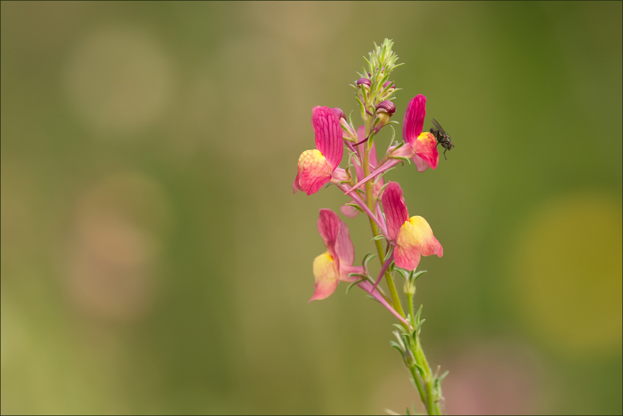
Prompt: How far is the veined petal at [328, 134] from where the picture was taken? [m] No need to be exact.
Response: 0.07 m.

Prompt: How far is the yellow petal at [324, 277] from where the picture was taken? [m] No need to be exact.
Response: 0.07 m.

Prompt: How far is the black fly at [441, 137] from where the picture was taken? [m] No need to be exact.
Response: 0.08 m.

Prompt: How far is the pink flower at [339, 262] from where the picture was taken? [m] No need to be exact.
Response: 0.07 m.

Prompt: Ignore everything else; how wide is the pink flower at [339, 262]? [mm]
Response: 6 mm.

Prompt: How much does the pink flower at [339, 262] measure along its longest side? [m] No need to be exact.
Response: 0.02 m.

